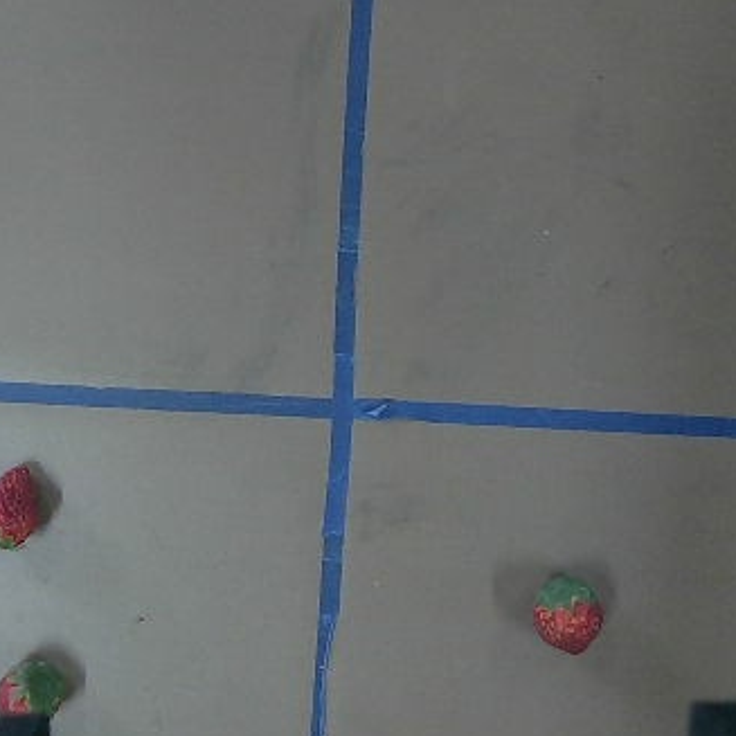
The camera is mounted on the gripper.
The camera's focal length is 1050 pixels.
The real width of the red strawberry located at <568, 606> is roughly 0.031 m.
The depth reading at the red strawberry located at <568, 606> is 0.480 m.
